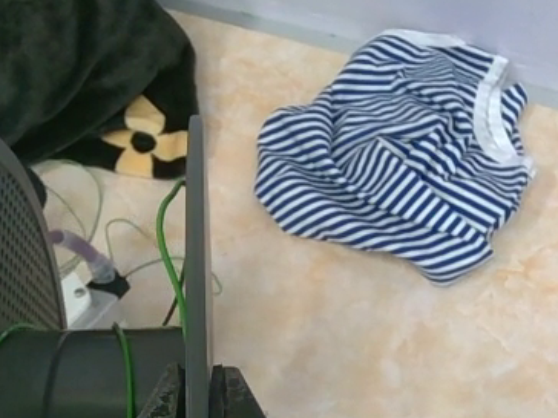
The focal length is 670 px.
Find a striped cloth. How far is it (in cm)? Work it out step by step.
Location: (396, 170)
Endpoints: (288, 107), (525, 187)
Size in pixels = sqrt((525 - 288)**2 + (187 - 107)**2) = 250 px
Real size ~ 21.6 cm
Depth = focal length * real size / size in pixels = 670 * 21.6 / 250 = 57.9 cm
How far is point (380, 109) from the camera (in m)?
0.60
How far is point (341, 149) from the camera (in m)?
0.59
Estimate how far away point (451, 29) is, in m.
0.63
